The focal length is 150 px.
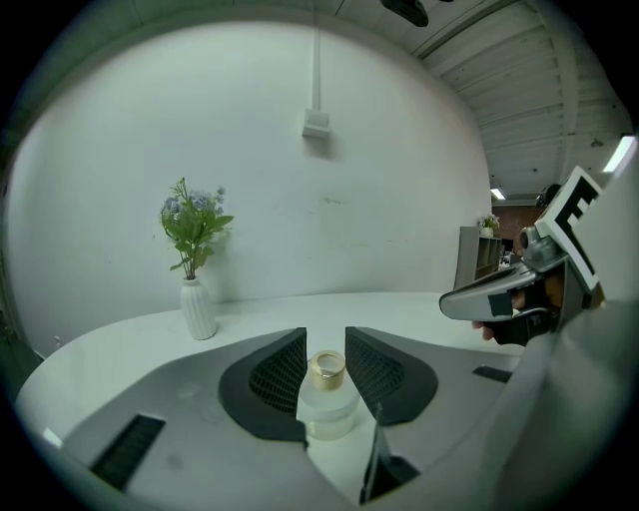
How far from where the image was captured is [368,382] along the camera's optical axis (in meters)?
0.067

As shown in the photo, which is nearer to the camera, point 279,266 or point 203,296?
point 203,296

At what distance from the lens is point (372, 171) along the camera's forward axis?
0.507 meters

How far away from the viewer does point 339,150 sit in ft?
1.500

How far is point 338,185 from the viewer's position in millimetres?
474

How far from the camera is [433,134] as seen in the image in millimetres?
608

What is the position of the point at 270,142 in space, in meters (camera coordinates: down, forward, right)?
(-0.346, 0.383, -0.159)

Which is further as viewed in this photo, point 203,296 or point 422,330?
point 422,330

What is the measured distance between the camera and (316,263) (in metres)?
0.483

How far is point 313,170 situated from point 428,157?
0.652 m

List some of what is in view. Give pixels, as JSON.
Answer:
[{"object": "bottle", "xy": [326, 398]}]

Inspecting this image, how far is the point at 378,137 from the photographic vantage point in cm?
49.8

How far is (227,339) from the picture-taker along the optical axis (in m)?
0.246

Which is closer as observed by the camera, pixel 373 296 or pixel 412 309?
pixel 412 309

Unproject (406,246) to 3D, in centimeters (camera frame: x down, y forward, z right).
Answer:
(-4.1, 60.4, 36.7)

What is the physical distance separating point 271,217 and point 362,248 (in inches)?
12.90

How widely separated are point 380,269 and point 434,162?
677mm

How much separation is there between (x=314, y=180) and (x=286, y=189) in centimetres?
9.4
